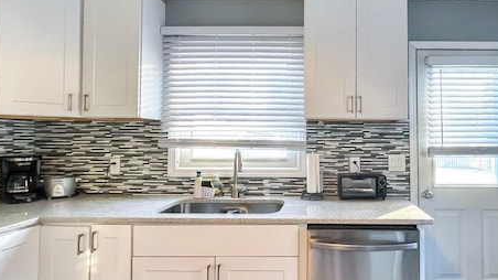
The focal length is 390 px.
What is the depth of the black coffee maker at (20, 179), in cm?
240.6
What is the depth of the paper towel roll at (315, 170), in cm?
248.6
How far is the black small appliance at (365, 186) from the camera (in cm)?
249.0
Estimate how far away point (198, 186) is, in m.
2.539
